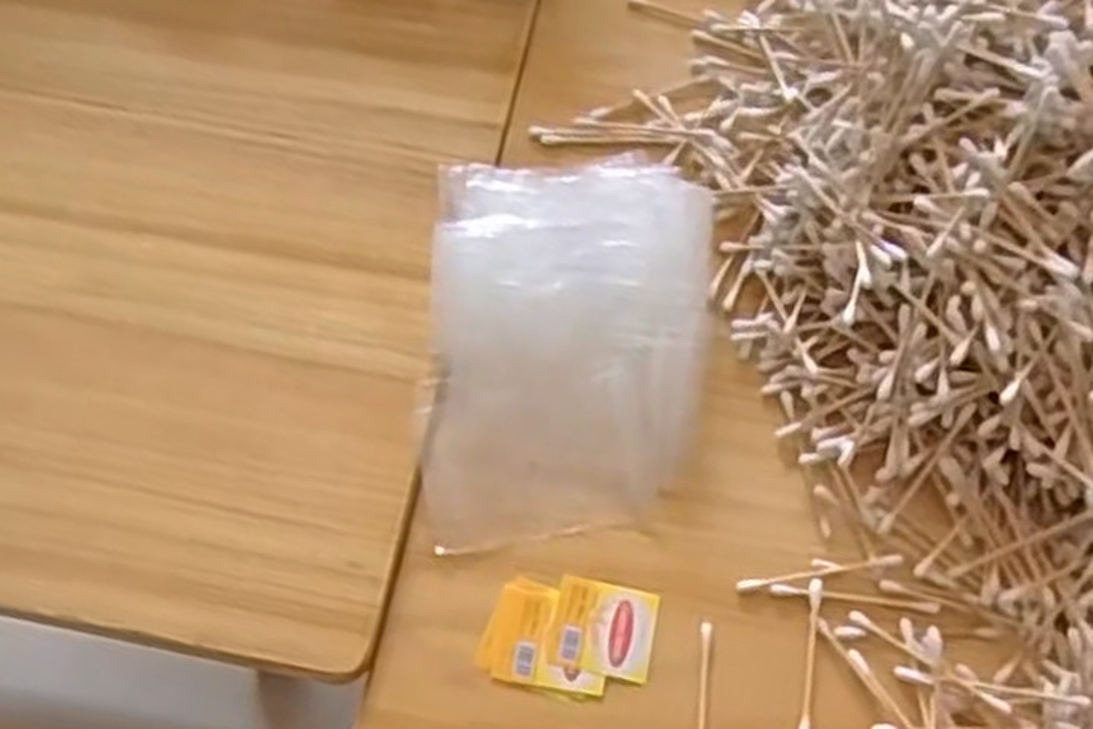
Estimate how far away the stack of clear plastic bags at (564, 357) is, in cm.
54.8
